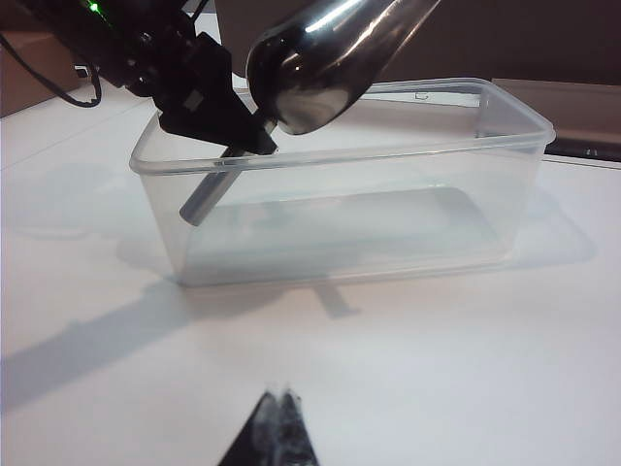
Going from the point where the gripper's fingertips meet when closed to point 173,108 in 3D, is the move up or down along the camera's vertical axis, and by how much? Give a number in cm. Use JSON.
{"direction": "up", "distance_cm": 11.3}

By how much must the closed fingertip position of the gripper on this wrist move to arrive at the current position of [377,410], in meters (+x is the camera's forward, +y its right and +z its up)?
(0.148, 0.043, -0.061)

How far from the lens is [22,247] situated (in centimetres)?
38.8

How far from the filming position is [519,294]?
0.32 meters

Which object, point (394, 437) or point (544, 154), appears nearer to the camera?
point (394, 437)

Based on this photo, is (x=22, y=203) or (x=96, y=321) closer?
(x=96, y=321)

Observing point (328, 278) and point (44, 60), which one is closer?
point (328, 278)

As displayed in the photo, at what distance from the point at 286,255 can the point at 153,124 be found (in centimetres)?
13.9

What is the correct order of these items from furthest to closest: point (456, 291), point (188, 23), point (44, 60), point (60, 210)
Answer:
point (44, 60) > point (60, 210) > point (456, 291) > point (188, 23)

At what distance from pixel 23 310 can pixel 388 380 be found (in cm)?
26.3

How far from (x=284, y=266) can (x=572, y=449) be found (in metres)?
0.21

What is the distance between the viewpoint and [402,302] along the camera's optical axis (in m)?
0.31

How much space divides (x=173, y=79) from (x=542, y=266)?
296mm

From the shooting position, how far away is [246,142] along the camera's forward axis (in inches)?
12.30

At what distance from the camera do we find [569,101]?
546mm

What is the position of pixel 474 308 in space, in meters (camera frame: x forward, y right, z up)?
(0.307, 0.110, -0.053)

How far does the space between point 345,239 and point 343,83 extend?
12.0cm

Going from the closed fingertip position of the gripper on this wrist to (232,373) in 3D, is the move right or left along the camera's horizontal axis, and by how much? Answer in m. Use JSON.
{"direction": "left", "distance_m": 0.042}

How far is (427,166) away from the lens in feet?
0.98

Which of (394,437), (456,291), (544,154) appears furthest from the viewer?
(544,154)

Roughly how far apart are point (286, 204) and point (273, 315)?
0.08m

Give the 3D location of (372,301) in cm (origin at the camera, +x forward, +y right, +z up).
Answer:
(31.5, 4.0, -5.0)

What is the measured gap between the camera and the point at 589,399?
0.802ft

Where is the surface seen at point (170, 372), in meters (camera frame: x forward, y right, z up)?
(0.270, -0.089, -0.086)

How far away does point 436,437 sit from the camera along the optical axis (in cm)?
22.9

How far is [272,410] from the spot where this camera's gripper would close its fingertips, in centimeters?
16.3

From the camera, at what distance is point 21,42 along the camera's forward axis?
70.2 centimetres
